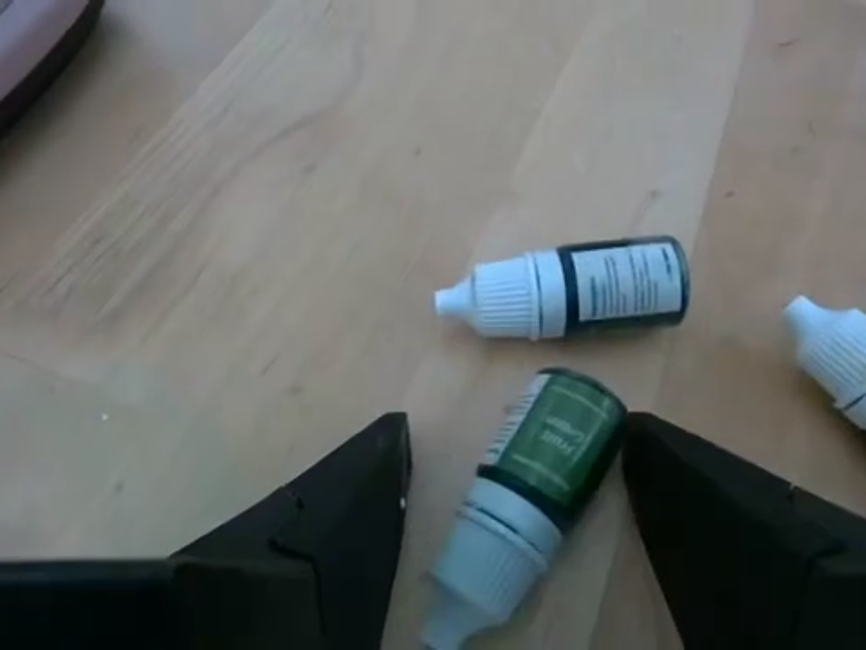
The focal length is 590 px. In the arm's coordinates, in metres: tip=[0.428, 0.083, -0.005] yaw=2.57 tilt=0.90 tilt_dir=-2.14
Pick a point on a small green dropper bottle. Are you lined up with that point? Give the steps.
Small green dropper bottle: at (531, 468)
Spot straight below the gripper: (513, 433)
Error right in the picture: about 0.002 m
Error up in the picture: about -0.011 m
Picture right, in the arm's axes = (cos(yaw), sin(yaw)) = (cos(2.57), sin(2.57)) = (-0.841, 0.541)
Picture up, in the arm's axes = (-sin(yaw), cos(yaw)) = (-0.541, -0.841)
Move = error right * picture right + error up * picture up = 0.002 * (-0.841, 0.541) + (-0.011) * (-0.541, -0.841) = (0.004, 0.010) m
Goal = tip + move = (0.428, 0.083) + (0.004, 0.010) = (0.432, 0.093) m
Distance to move = sqrt(0.004^2 + 0.010^2) = 0.011 m
Lined up (within 0.02 m)? 0.011 < 0.02, so yes
